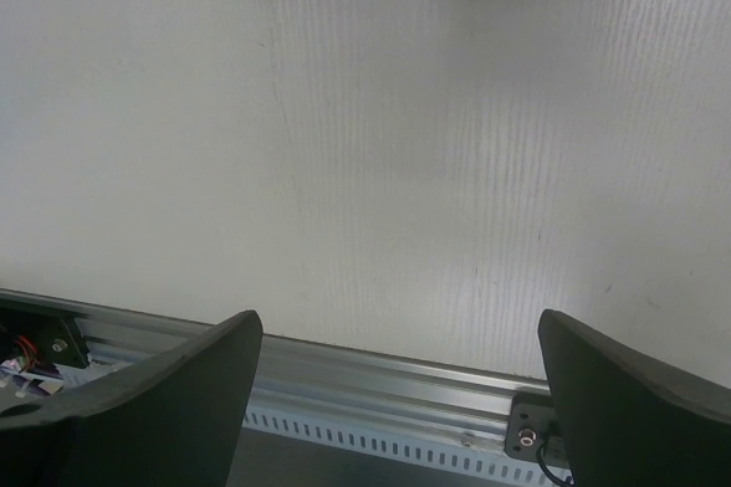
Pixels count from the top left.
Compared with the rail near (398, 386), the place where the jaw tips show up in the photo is higher.
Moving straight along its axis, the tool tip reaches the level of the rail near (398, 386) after 0.091 m.
